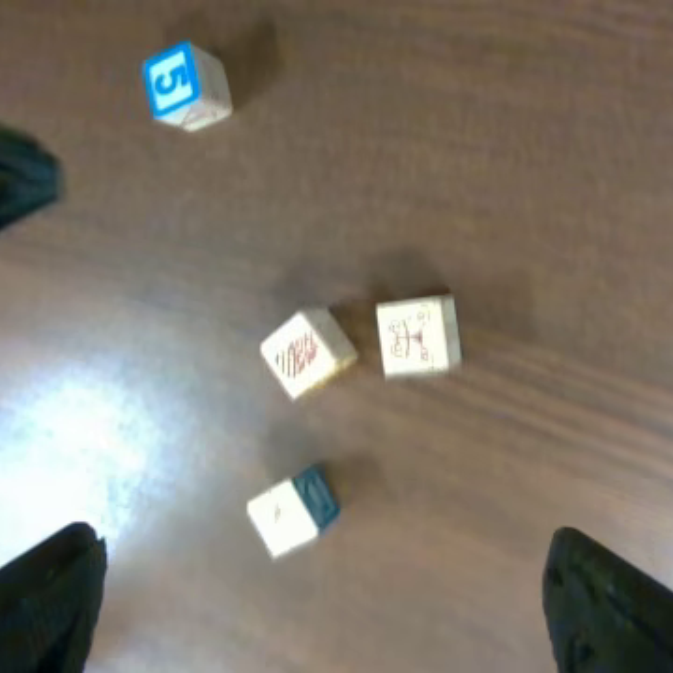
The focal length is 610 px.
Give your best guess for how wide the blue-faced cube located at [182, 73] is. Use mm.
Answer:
40mm
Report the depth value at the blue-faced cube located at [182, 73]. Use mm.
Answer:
300mm
